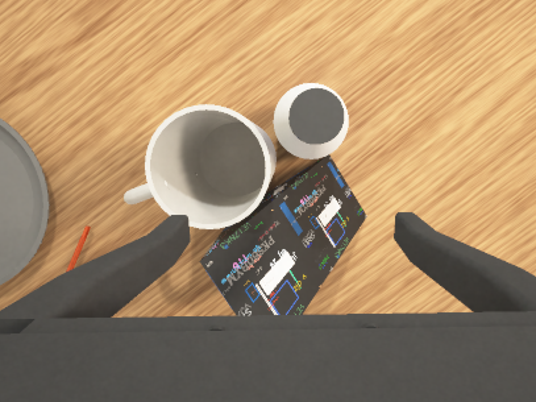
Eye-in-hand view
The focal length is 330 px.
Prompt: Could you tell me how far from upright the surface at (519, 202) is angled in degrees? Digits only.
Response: 90

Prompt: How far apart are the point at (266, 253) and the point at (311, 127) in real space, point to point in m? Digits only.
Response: 0.089

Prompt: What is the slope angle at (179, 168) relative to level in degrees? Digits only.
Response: 90

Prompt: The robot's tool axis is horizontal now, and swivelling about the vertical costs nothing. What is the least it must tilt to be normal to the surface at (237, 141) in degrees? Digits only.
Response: 90

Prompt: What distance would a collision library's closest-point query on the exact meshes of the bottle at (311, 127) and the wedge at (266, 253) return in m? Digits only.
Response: 0.008

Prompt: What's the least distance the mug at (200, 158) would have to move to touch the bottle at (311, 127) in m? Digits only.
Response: 0.007

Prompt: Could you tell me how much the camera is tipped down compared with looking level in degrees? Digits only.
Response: 80

